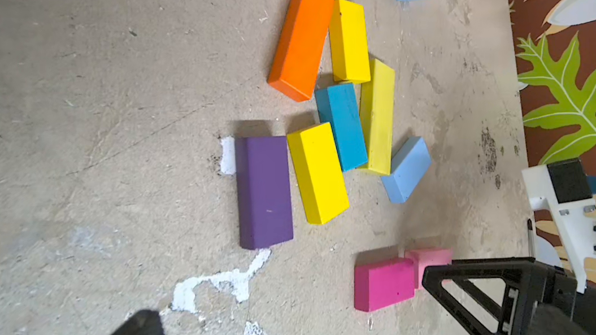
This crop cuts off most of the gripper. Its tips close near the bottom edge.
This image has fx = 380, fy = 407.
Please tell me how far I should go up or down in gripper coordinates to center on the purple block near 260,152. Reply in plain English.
Move the gripper 3.0 centimetres down.
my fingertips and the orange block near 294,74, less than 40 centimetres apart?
Yes
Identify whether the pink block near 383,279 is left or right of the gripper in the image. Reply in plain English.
Right.
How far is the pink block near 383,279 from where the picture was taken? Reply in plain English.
Its depth is about 29.2 centimetres.
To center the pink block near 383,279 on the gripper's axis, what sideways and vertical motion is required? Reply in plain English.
The gripper should go 2.4 centimetres to the right and 14.8 centimetres down.
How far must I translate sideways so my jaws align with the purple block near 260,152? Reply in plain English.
Approximately 5.4 centimetres to the left.
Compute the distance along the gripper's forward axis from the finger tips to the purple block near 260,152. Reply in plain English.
Still 12.9 centimetres.
